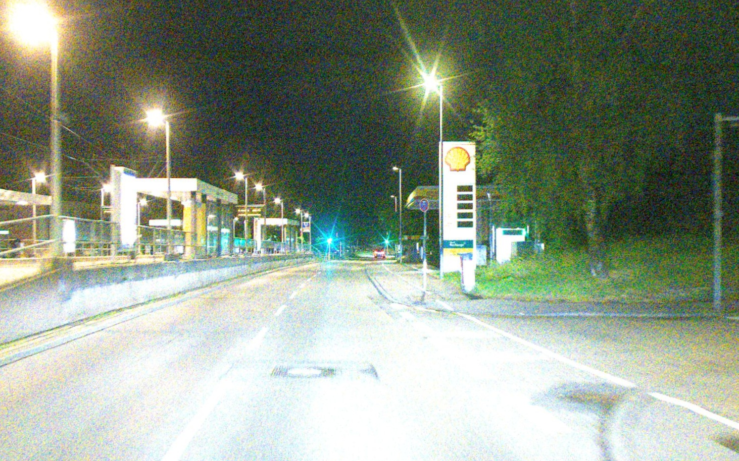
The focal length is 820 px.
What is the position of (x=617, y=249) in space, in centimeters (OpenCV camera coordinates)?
(774, 58, 2577)

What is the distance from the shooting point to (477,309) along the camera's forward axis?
812 inches

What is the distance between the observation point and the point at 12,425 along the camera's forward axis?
6.63 m

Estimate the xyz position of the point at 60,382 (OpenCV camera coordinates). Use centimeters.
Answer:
(-337, 158, 877)

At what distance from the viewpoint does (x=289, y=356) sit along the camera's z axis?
36.4ft

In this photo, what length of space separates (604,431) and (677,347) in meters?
6.34

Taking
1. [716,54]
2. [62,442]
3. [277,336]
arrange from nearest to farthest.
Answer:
[62,442], [277,336], [716,54]

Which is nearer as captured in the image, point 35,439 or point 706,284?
point 35,439

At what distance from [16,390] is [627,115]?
1723cm

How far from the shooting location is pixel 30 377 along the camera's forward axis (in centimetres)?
910

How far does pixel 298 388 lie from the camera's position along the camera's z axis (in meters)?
8.61

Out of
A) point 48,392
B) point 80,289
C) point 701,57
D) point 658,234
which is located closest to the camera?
point 48,392

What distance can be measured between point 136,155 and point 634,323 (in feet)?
99.7

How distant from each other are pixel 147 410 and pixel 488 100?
28816 millimetres

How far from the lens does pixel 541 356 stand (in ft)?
37.7

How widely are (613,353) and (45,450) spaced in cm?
824

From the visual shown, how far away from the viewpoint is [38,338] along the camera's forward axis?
38.7 ft

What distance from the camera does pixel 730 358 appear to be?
11.0m

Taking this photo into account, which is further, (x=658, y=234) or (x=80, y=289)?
(x=658, y=234)

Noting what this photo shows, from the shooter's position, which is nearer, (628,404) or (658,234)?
(628,404)

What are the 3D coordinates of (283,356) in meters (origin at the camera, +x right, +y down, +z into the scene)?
(-1.18, 1.65, 11.07)

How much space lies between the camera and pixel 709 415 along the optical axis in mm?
6991

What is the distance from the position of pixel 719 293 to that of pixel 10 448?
18.5 metres
